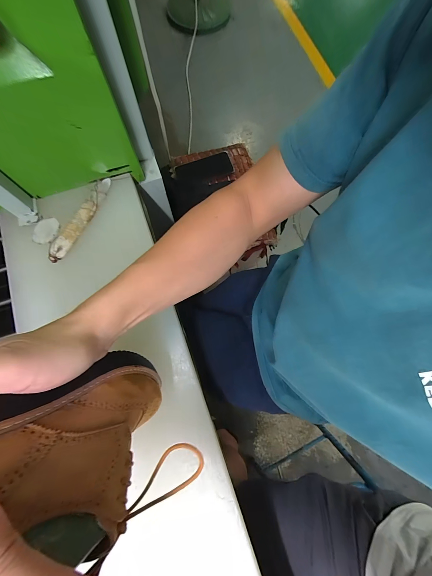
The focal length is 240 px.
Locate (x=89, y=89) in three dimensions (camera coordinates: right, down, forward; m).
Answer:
(-0.165, -0.259, 0.311)

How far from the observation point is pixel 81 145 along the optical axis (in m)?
0.374

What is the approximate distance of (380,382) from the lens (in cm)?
20.5

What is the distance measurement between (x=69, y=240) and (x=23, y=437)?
0.322 m

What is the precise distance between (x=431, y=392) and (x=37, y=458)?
0.879ft

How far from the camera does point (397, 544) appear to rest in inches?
16.01

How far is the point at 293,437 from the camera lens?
997mm

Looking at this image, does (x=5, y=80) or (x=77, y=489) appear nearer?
(x=77, y=489)

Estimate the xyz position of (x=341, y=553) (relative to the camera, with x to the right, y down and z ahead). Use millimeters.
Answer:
(214, 455, 410)

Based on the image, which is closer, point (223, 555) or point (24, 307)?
point (223, 555)

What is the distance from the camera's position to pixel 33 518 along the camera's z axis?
137 mm

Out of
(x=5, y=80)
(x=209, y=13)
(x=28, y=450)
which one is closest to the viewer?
(x=28, y=450)

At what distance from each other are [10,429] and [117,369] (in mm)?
96

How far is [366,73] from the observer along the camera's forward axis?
189 mm

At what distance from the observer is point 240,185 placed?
0.988 ft

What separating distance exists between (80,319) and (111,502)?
0.135 metres

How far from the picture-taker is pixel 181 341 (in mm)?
372

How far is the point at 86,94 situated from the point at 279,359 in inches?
17.05

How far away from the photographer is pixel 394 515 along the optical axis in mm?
441

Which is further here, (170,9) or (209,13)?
(209,13)

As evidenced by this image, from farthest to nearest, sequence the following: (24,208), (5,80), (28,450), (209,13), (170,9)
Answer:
(209,13), (170,9), (24,208), (5,80), (28,450)

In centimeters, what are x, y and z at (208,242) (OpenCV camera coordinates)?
(-0.9, -5.2, 27.6)

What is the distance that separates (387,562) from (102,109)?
2.725 ft
